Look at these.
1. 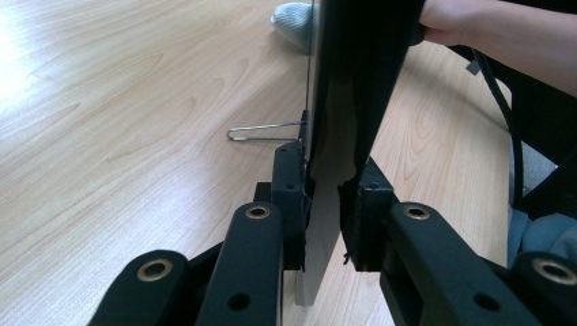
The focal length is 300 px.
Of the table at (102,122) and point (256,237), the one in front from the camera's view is point (256,237).
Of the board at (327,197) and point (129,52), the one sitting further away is point (129,52).
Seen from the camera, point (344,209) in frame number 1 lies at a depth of 8.8 cm.
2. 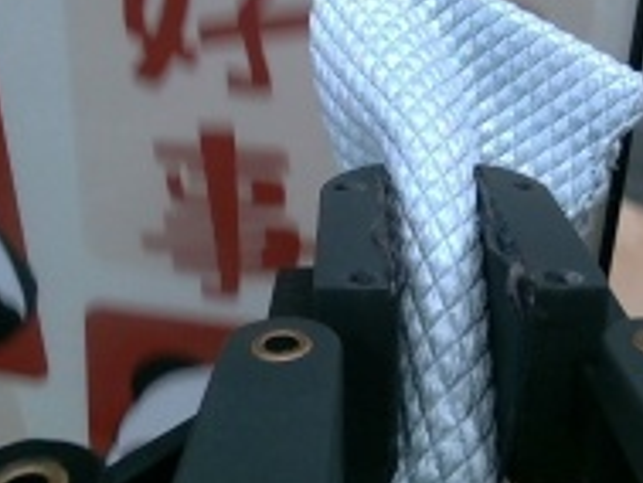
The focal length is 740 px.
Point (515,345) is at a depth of 7.6 cm.
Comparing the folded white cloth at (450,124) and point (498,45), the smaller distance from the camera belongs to the folded white cloth at (450,124).
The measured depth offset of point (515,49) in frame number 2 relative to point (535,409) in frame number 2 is 3.9 cm.
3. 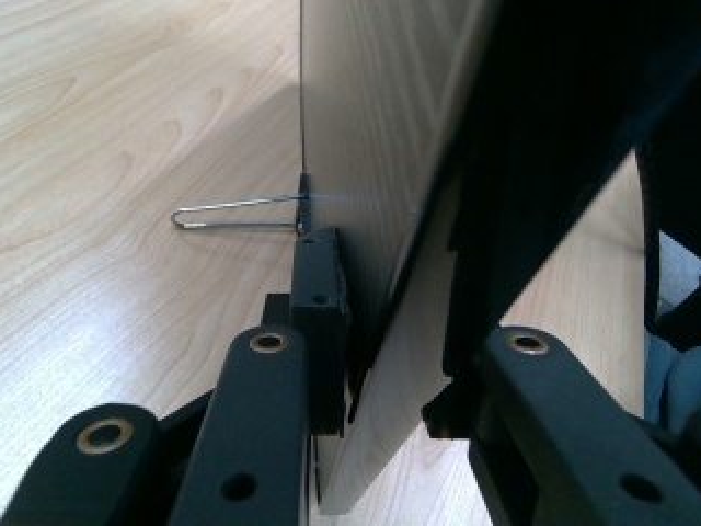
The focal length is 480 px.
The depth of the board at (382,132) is 7.3 cm.
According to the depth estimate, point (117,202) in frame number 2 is 19.3 cm from the camera.
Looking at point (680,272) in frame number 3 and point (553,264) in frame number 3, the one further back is point (680,272) in frame number 3.
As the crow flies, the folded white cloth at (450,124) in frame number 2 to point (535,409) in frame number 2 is 3.6 cm.
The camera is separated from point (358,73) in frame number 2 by 9.5 cm.
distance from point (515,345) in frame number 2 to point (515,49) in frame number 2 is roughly 5.7 cm
